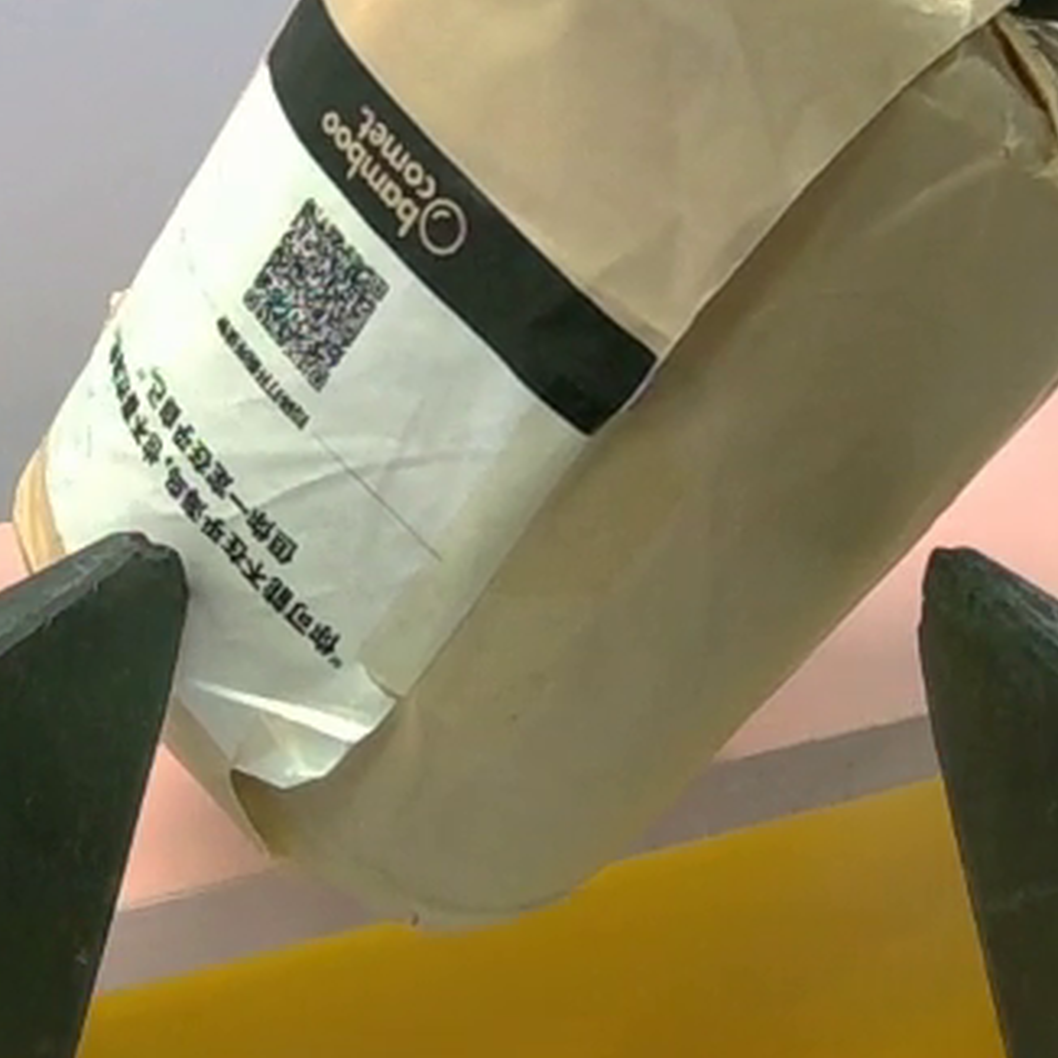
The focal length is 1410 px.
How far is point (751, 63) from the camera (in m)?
0.118
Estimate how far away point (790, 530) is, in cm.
13.5
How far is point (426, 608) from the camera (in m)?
0.136
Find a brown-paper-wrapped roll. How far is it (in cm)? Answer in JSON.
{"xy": [670, 228], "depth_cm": 12.1}
